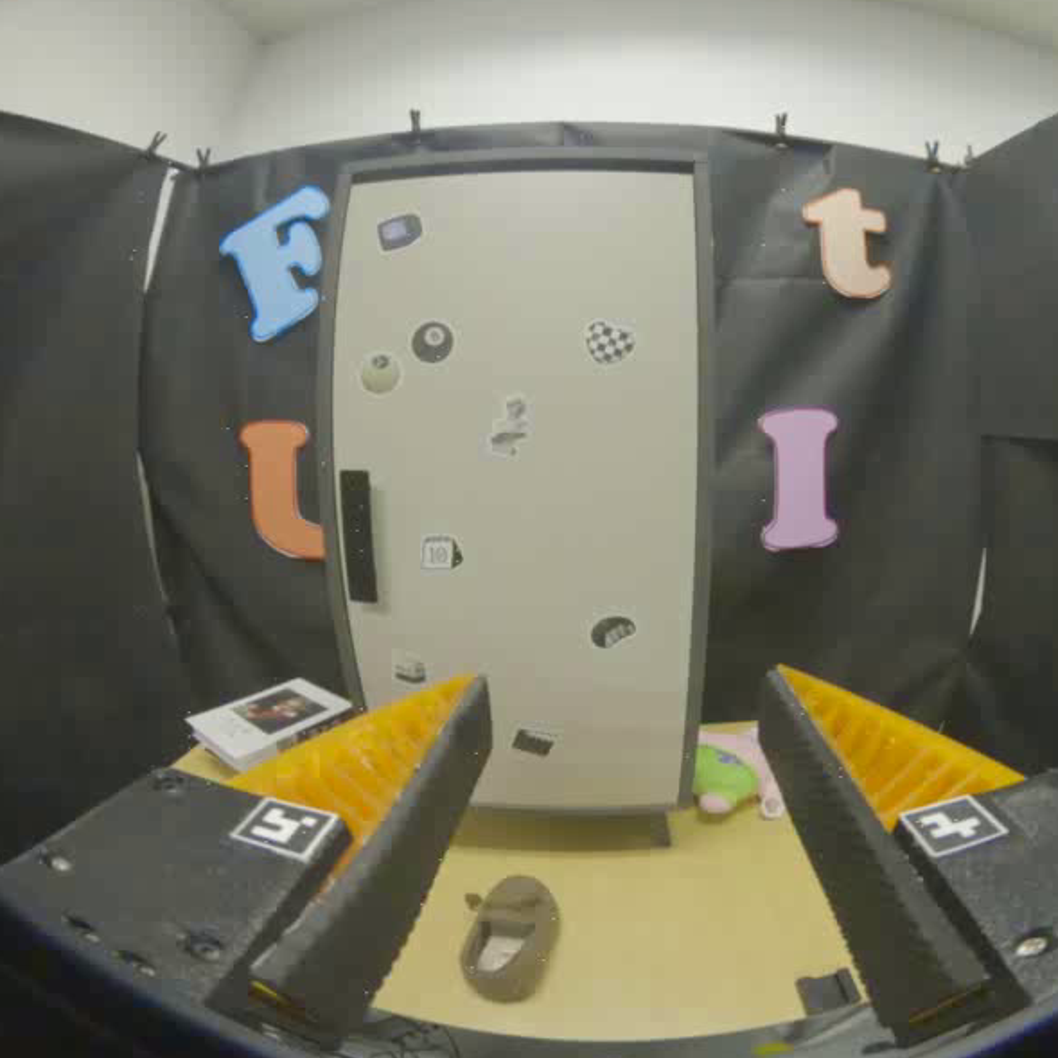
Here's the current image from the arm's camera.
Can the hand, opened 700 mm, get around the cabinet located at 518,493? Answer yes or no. Yes
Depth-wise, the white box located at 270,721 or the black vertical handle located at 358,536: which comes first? black vertical handle
